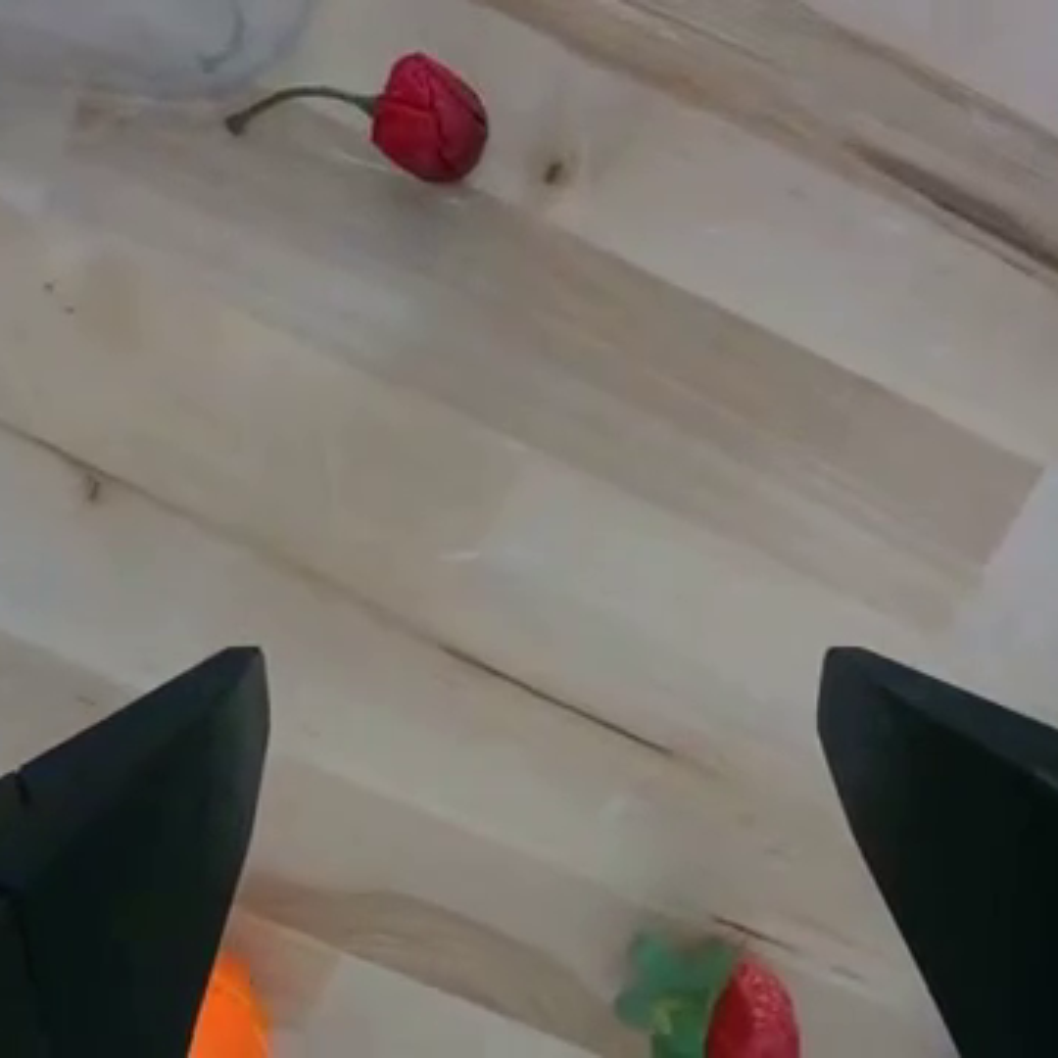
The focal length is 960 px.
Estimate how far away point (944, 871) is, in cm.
8.6
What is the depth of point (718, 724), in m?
0.222
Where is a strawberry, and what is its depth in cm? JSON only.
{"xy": [750, 1009], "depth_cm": 21.1}
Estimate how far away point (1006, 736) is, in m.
0.082
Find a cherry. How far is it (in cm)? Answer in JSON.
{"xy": [424, 119], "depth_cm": 17.9}
